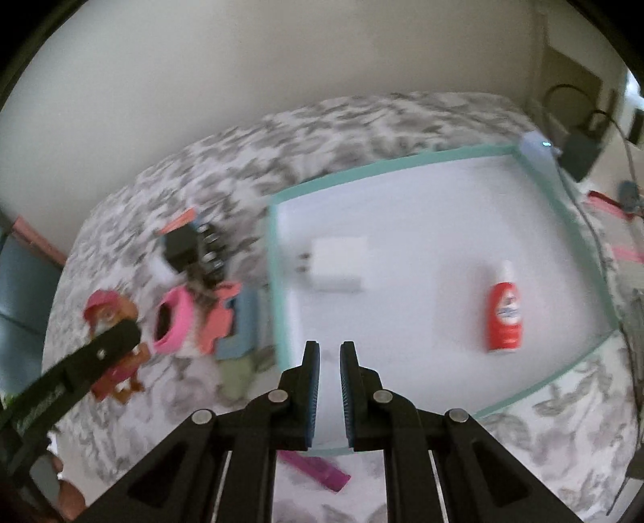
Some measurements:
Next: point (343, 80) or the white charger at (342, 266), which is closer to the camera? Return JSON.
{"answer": "white charger at (342, 266)"}

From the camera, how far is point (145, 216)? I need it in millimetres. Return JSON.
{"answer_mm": 362}

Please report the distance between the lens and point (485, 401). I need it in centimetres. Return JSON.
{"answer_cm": 14}

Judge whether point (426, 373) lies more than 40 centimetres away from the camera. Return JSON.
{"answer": false}

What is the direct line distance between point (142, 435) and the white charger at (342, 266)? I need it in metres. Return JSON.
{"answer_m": 0.30}

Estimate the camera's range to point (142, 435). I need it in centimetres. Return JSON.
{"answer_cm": 19}

